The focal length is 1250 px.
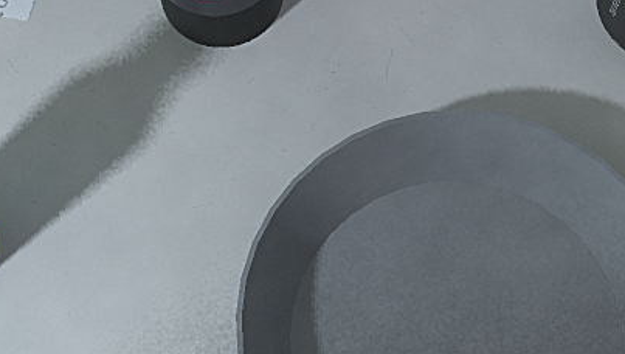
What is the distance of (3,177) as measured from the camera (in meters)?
0.737

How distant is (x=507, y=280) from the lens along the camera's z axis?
27.71 inches

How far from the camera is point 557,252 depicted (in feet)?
2.327

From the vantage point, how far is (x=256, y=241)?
67.2cm
